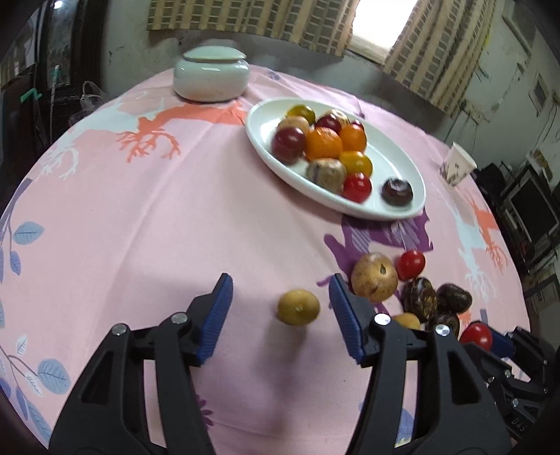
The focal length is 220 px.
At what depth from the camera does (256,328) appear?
12.9 centimetres

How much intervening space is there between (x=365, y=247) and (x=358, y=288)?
0.057 metres

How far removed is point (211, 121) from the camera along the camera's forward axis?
261 mm

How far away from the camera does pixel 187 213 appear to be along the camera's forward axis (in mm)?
167

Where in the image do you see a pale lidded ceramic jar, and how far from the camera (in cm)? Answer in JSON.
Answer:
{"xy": [212, 75], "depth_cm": 26.3}

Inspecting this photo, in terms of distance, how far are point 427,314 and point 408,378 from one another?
0.059 meters

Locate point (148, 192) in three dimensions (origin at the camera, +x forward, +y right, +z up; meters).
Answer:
(0.167, -0.118, 0.027)

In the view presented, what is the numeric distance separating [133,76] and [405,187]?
1.325 metres

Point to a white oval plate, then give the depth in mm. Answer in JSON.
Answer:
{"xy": [385, 165], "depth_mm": 299}

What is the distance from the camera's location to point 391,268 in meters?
0.152

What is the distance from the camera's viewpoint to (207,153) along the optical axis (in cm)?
21.8

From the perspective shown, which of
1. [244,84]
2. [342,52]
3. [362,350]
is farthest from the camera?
[342,52]

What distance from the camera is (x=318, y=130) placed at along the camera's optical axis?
0.748ft

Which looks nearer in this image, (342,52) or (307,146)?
(307,146)

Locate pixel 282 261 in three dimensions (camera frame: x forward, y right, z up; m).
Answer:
(0.165, 0.002, -0.030)

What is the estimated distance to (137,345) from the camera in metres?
0.060

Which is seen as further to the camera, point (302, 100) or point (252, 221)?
point (302, 100)

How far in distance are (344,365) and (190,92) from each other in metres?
0.396

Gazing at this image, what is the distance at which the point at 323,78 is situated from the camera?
82.2cm

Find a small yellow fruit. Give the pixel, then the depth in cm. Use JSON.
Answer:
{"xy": [298, 307], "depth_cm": 12.8}
